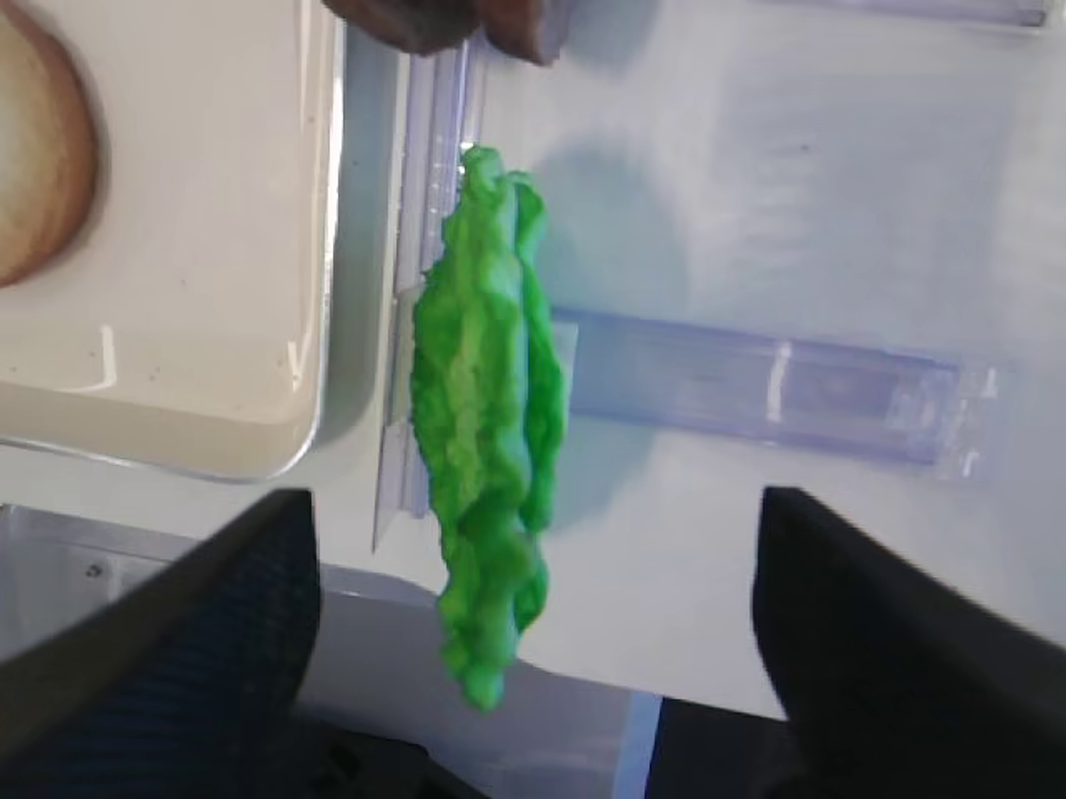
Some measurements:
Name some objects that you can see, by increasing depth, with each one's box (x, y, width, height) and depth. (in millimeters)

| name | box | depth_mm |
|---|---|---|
| brown bread bun | [0, 0, 98, 286] | 241 |
| clear plastic container | [376, 0, 678, 538] | 246 |
| beige plastic tray | [0, 0, 343, 479] | 267 |

